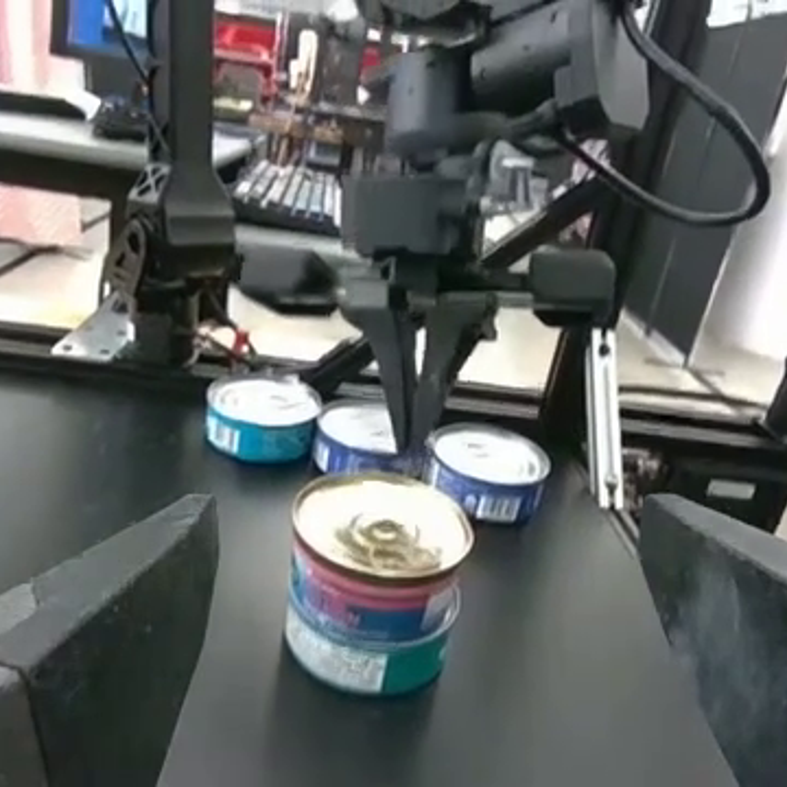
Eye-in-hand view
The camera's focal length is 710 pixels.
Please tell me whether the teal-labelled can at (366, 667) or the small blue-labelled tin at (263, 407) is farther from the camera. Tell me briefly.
That's the small blue-labelled tin.
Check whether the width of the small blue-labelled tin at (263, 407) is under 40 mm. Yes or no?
No.
